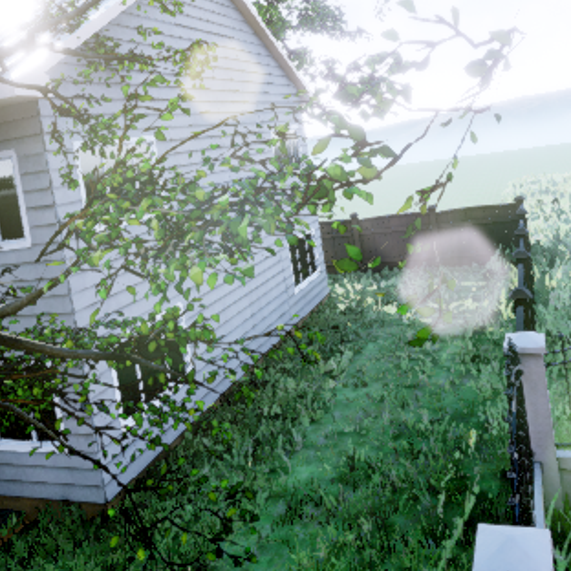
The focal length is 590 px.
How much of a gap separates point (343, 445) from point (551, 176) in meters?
31.9

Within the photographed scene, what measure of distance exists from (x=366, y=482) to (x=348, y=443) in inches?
38.5

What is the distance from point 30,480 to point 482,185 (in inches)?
1497

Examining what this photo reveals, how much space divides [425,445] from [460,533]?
1.98m

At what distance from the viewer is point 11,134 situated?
8.15 meters

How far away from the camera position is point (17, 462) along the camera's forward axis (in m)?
9.71

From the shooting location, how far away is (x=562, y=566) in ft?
21.2

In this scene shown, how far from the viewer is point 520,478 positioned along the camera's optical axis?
487 centimetres

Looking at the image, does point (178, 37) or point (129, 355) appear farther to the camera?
point (178, 37)

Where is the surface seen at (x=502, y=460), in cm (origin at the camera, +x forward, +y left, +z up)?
(883, -311, -236)

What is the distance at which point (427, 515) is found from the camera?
7948 mm

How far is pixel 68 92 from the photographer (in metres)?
8.35

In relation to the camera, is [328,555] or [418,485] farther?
[418,485]

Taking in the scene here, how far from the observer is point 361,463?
9.31 meters

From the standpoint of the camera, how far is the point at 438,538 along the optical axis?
7.54 meters

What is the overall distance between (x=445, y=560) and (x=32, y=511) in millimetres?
6203

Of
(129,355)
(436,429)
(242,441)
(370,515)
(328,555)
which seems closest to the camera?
(129,355)

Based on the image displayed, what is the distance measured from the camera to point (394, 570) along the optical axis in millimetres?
7201

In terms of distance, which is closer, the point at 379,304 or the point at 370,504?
the point at 370,504

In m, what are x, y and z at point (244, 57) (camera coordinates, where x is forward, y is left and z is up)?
(13.41, 0.99, 5.55)

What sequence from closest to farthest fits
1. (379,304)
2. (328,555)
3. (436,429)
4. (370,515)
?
(328,555), (370,515), (436,429), (379,304)

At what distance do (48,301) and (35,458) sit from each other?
244cm

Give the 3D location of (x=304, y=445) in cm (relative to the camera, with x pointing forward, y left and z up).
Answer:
(1012, -35, -242)
